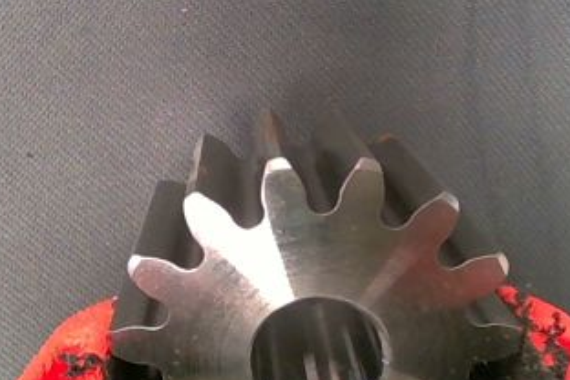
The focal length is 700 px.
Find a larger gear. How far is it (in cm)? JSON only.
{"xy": [313, 366], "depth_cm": 8.7}
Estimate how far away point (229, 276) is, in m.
0.077
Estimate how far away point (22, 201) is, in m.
0.128
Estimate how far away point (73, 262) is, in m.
0.132
